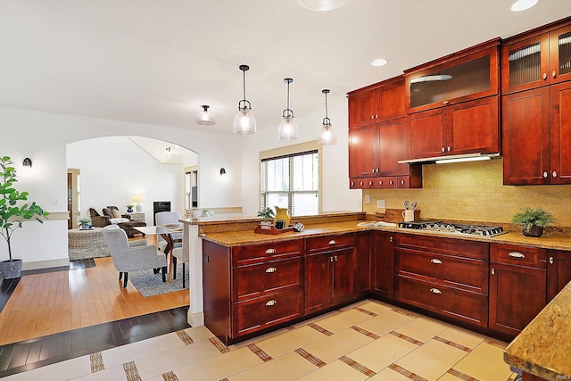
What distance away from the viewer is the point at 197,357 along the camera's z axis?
2.48m

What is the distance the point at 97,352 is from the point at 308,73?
3378 mm

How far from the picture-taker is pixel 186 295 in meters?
3.98

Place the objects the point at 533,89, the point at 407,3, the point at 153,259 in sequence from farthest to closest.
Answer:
the point at 153,259, the point at 533,89, the point at 407,3

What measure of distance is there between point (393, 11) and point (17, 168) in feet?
19.8

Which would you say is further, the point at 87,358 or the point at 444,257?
the point at 444,257

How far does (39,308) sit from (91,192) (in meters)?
8.39

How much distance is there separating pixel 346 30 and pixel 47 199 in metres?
5.59

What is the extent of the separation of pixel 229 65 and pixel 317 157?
8.31ft

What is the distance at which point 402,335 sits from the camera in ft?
9.27

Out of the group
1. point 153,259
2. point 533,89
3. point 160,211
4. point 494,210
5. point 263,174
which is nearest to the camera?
point 533,89

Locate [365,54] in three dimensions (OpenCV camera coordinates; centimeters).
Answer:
(79, -134, 306)

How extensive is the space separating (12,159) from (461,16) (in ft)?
21.2

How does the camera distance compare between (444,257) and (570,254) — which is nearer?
(570,254)

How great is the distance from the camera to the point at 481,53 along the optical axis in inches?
115

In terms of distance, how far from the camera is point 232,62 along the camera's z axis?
3191 mm

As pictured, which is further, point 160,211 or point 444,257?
point 160,211

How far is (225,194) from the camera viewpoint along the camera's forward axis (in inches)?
289

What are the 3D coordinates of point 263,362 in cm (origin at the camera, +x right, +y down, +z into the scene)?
(-17, 133, 240)

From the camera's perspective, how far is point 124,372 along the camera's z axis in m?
2.28

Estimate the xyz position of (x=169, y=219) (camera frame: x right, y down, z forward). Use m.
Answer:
(-2.32, 0.57, 6.23)

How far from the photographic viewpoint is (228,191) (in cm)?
739

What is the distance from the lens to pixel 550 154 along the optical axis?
102 inches
